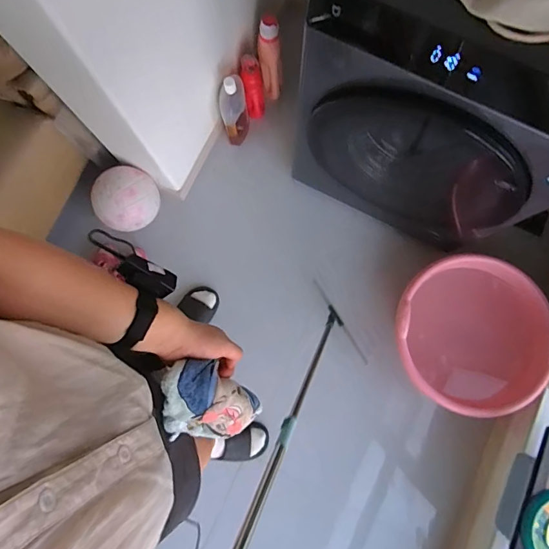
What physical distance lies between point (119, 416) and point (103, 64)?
81.1cm

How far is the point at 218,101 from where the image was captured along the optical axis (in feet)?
4.05

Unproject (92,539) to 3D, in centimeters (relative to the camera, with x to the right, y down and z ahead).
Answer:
(-12.1, 17.5, 27.9)

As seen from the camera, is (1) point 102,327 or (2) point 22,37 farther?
(2) point 22,37

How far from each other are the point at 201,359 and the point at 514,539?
0.97 metres

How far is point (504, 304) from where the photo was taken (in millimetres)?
1324

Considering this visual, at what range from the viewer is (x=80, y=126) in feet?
3.56

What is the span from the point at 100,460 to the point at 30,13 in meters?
0.78

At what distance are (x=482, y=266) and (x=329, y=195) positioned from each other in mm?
543

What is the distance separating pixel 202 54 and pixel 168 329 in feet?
2.67

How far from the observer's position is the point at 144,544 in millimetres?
349

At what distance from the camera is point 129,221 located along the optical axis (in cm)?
127.1

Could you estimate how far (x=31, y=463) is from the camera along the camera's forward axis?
26.2 centimetres

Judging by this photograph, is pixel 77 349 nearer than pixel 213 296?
Yes

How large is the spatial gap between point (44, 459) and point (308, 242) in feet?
4.06

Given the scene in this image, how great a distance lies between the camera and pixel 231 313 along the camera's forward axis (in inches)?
59.44

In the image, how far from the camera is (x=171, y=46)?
90.8cm

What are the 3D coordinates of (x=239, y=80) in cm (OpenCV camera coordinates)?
(-11.1, -61.4, 124.9)

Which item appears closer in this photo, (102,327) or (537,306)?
(102,327)

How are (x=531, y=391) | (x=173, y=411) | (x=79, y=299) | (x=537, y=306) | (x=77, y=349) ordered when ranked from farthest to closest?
(x=537, y=306), (x=531, y=391), (x=173, y=411), (x=79, y=299), (x=77, y=349)

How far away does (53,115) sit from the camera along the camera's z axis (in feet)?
3.27

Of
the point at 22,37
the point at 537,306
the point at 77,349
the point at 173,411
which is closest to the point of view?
the point at 77,349

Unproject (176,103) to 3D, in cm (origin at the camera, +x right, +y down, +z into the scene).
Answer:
(-26.3, -46.0, 106.3)
